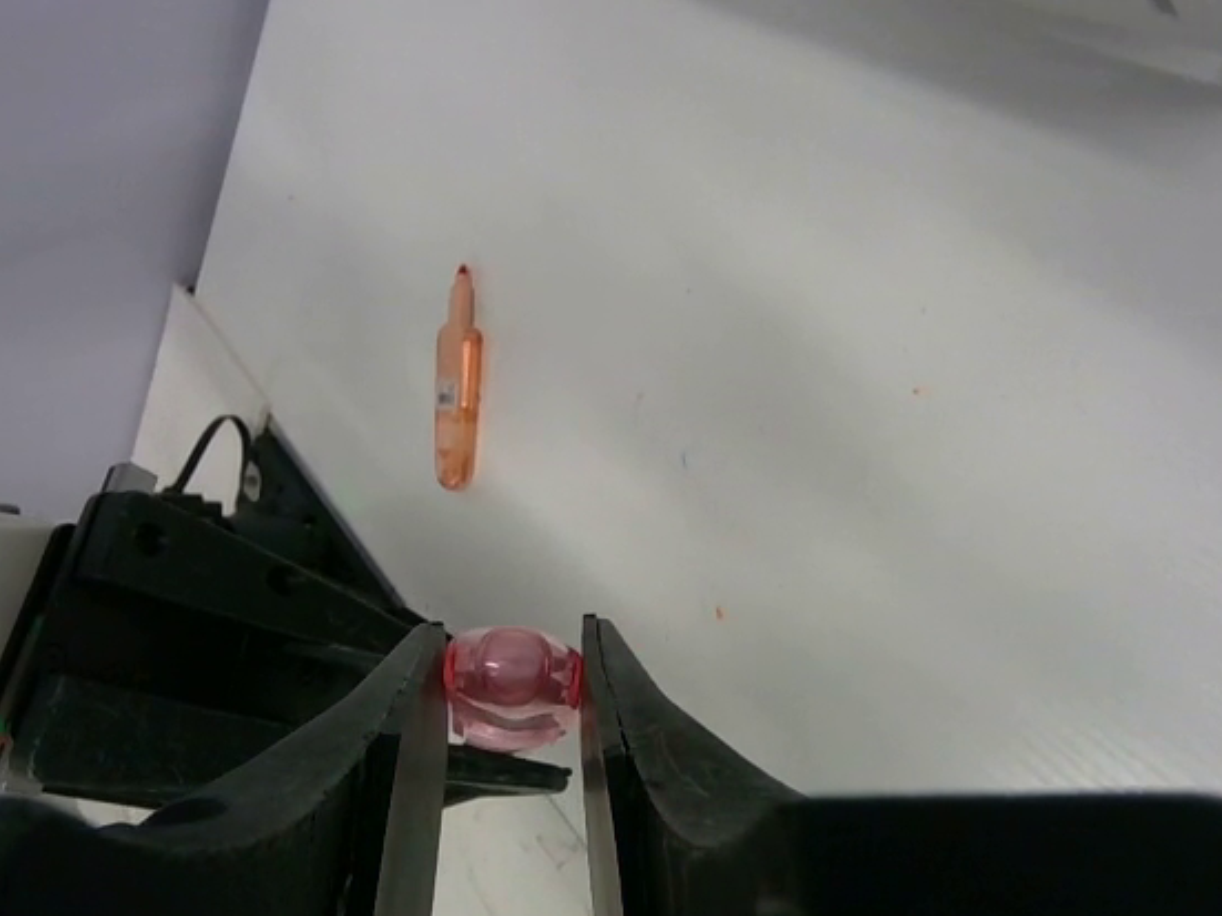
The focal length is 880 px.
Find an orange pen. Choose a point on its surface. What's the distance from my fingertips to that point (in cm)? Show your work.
Where the fingertips would meet: pixel (516, 639), depth ≈ 14.9 cm
Orange pen: pixel (457, 342), depth ≈ 45.3 cm
Forward = object depth - fingertip depth = 45.3 - 14.9 = 30.4 cm
Right of the fingertips ≈ -4.1 cm
Down from the fingertips ≈ -11.3 cm
Straight-line distance = sqrt(forward^2 + right^2 + down^2) = sqrt(30.4^2 + (-4.1)^2 + (-11.3)^2) = 32.7 cm
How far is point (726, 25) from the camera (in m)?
0.346
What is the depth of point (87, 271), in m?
0.666
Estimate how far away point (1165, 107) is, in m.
0.248
